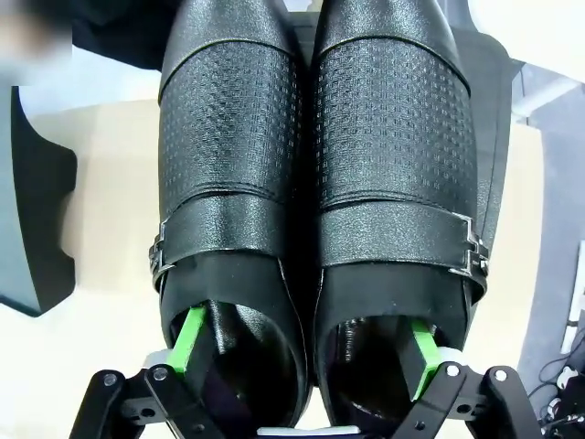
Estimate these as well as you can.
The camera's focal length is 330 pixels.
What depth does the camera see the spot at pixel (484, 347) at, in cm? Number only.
26.3

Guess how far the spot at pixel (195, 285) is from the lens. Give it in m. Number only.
0.114

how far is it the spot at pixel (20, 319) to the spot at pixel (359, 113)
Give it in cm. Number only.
50.3

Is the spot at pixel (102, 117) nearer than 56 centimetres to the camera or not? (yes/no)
yes

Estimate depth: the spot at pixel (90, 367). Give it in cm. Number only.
32.5

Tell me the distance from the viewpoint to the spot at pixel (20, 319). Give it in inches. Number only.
13.6

